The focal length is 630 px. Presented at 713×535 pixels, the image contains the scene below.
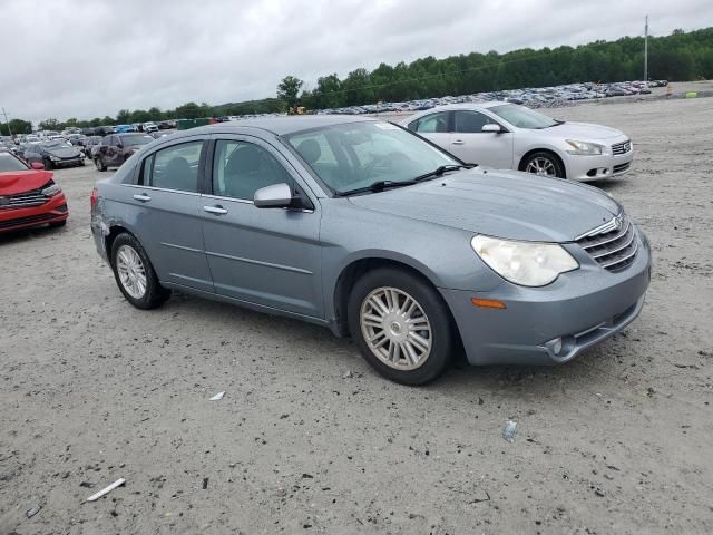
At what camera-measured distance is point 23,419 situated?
4020 mm

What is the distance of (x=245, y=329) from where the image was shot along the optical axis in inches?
204

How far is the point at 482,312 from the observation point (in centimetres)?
341

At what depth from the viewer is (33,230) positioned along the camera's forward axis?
11305 mm

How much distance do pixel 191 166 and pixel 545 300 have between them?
309cm

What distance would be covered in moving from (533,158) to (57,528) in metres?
8.79

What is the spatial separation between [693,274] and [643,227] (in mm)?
1947

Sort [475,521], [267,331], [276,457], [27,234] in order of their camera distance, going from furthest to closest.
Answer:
[27,234], [267,331], [276,457], [475,521]

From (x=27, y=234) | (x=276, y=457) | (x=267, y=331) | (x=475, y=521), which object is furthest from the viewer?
(x=27, y=234)

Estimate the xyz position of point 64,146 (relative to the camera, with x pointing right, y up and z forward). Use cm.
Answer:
(-1480, 612, 3183)

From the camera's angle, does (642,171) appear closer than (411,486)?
No

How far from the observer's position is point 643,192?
945 cm

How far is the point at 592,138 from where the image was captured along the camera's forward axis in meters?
9.80

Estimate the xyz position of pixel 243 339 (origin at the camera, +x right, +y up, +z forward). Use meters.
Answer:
(-0.89, -0.57, 4.96)

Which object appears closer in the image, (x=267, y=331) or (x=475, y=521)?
(x=475, y=521)

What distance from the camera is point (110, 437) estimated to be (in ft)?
12.0

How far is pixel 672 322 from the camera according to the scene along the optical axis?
14.8 ft

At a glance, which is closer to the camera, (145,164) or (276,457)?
(276,457)

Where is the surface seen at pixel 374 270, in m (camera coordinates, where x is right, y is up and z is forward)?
(0.11, -0.02, 3.81)

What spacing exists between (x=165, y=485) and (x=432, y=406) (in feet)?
4.98

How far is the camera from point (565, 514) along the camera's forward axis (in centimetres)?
268

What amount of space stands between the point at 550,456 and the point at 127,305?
14.6ft

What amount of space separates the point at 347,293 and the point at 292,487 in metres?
1.39
